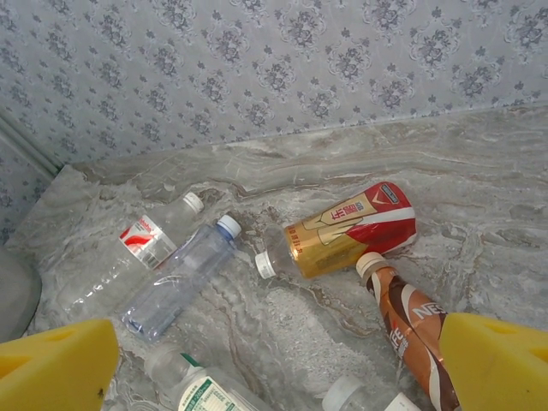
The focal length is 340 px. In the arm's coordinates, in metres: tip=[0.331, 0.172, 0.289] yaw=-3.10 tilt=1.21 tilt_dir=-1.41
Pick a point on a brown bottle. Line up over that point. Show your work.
Brown bottle: at (407, 317)
Where the gripper would land: below the picture
Gap right in the picture ≈ 0.051 m
Gap up in the picture ≈ 0.089 m
Picture right, in the arm's axes = (cos(yaw), sin(yaw)) = (cos(-3.10), sin(-3.10)) = (-0.999, -0.042)
Picture up, in the arm's axes = (-sin(yaw), cos(yaw)) = (0.042, -0.999)
Move = gap right × picture right + gap up × picture up = 0.051 × (-0.999, -0.042) + 0.089 × (0.042, -0.999) = (-0.047, -0.091) m
Target = tip + move = (0.331, 0.172) + (-0.047, -0.091) = (0.284, 0.081) m
Length of the move = √((-0.047)² + (-0.091)²) = 0.102 m
Lined up before moving (within 0.02 m)? 0.102 ≥ 0.02, so no
